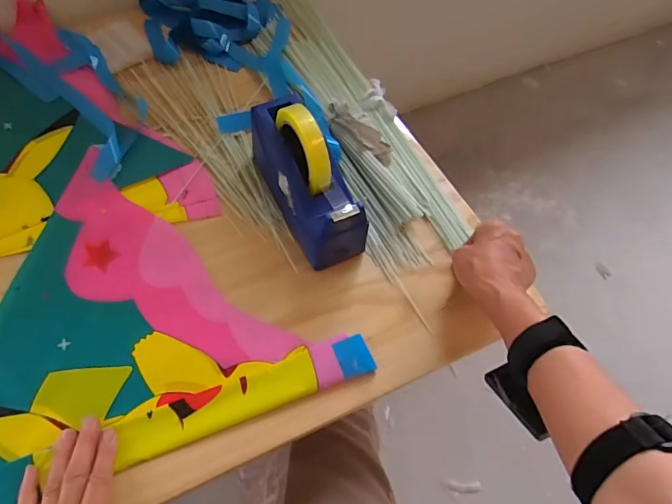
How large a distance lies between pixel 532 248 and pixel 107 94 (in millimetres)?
1013

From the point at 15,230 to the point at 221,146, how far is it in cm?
28.6

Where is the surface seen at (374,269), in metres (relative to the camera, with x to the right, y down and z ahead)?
(0.045, 0.022, 0.545)

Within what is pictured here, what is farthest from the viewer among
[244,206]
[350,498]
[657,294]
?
[657,294]

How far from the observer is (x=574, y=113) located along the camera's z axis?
156.3 centimetres

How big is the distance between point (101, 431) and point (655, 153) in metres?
1.657

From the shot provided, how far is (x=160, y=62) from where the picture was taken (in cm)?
68.2

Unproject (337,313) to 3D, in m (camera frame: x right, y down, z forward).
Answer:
(0.000, 0.072, 0.511)

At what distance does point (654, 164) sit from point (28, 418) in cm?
170.2

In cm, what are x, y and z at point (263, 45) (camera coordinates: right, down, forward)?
(-12.2, -34.5, 72.2)

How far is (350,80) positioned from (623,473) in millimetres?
592

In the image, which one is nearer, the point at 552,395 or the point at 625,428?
the point at 625,428

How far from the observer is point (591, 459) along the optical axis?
1.014 feet

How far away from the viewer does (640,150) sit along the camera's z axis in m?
1.471

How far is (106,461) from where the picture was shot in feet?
1.310

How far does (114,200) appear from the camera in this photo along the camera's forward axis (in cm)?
54.9

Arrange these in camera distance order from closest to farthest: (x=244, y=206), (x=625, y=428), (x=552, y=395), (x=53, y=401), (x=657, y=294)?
(x=625, y=428)
(x=552, y=395)
(x=53, y=401)
(x=244, y=206)
(x=657, y=294)

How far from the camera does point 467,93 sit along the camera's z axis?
1442 mm

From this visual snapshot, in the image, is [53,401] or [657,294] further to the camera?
[657,294]

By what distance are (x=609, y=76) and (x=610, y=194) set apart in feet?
1.284

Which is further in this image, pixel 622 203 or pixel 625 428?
pixel 622 203

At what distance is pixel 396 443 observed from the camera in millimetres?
939

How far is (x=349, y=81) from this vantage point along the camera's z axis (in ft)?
2.264
